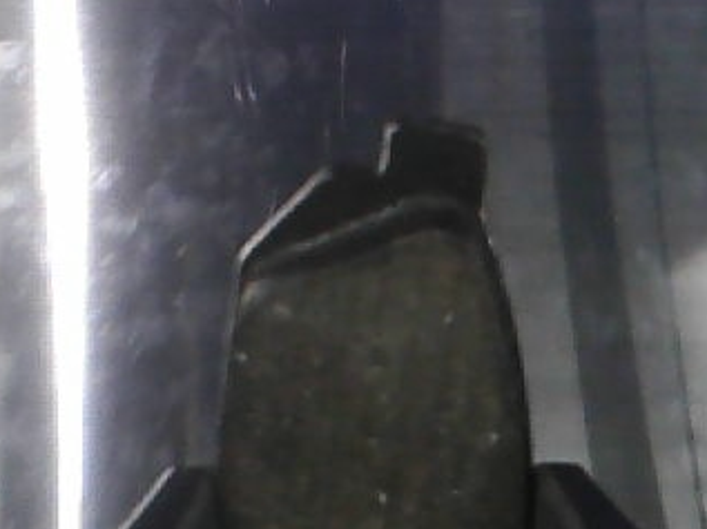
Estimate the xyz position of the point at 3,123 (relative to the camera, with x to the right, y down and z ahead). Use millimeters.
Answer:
(-71, -29, 226)

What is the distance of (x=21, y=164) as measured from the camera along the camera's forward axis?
22.5cm

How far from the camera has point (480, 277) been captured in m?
0.115

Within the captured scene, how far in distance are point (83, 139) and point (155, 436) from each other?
6.2 centimetres

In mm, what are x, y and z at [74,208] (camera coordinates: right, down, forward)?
(-56, -11, 224)

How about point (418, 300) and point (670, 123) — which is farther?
point (670, 123)

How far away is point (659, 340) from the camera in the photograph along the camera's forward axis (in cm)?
22.4

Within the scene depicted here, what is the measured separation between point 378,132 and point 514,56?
0.110ft

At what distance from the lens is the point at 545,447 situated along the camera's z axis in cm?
21.9

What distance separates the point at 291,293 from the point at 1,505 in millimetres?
126

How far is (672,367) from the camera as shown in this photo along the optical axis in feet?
0.734

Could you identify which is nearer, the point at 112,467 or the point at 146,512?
the point at 146,512

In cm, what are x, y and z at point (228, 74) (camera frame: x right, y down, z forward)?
(-2.6, -4.0, 23.0)

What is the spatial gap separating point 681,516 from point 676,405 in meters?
0.022

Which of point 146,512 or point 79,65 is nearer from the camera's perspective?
point 146,512

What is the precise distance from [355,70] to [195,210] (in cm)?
4.5

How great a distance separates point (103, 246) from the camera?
0.223 meters

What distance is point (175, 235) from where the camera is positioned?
0.738 feet

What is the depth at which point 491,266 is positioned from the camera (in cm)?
11.6

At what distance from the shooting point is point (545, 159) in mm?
230
